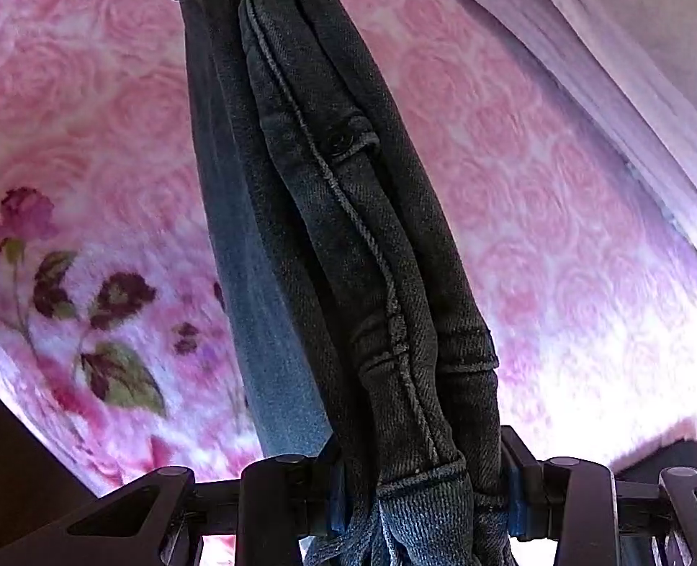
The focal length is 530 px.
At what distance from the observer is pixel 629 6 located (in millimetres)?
746

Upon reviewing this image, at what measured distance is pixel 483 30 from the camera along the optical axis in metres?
0.853

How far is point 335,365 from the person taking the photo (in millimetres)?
109

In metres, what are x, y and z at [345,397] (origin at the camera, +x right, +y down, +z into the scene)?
(-0.001, 0.023, 0.108)

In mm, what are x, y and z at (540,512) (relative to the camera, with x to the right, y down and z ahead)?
(35, 43, 88)

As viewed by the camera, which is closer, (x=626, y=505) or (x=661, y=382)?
(x=626, y=505)

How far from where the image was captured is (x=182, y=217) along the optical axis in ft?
1.657

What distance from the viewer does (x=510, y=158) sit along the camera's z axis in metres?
0.790

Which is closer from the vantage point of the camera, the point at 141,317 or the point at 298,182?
the point at 298,182

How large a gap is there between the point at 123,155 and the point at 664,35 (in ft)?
2.874

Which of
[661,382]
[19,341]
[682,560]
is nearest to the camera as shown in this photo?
[682,560]

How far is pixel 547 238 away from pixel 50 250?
66.0 centimetres

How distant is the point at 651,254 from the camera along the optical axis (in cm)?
90.5

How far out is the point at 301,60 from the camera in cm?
11.1

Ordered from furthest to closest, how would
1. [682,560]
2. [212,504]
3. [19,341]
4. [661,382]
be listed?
1. [661,382]
2. [19,341]
3. [212,504]
4. [682,560]

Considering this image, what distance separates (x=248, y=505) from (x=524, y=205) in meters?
0.753

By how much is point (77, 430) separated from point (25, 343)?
0.090m

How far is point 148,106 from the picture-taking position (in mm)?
534

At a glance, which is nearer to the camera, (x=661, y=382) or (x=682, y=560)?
(x=682, y=560)

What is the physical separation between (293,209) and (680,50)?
0.968m

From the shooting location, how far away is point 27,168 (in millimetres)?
451

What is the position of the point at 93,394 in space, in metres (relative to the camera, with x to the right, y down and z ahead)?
(-0.227, 0.094, 0.428)

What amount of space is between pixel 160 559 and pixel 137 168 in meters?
0.501
